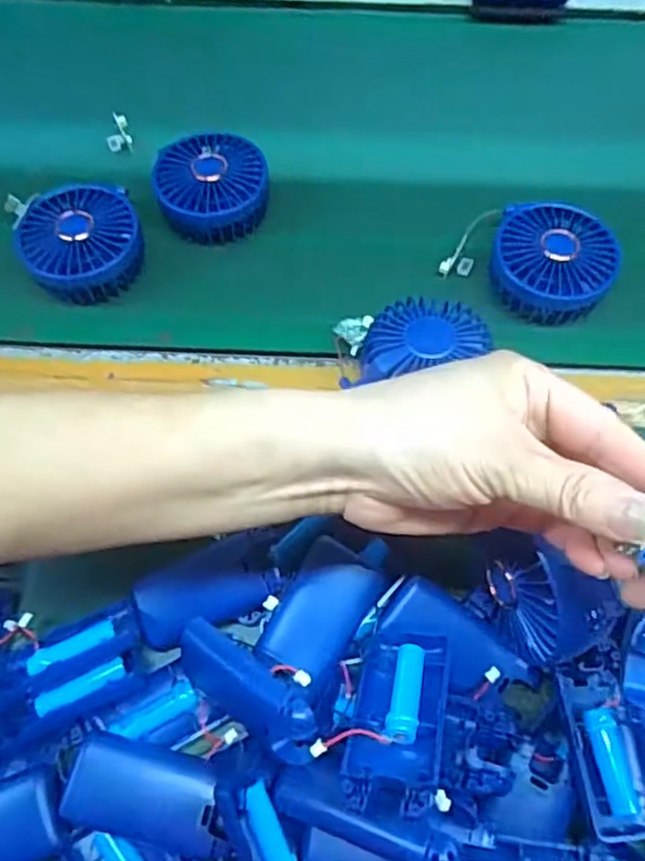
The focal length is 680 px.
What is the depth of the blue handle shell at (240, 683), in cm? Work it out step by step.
Endpoints: (182, 632), (313, 743)
Physical size ≈ 8.8 cm
Apparent size = sqrt((313 - 182)^2 + (743 - 632)^2) = 172 px
Depth = focal length * physical size / apparent size = 680 * 8.8 / 172 = 34.8 cm
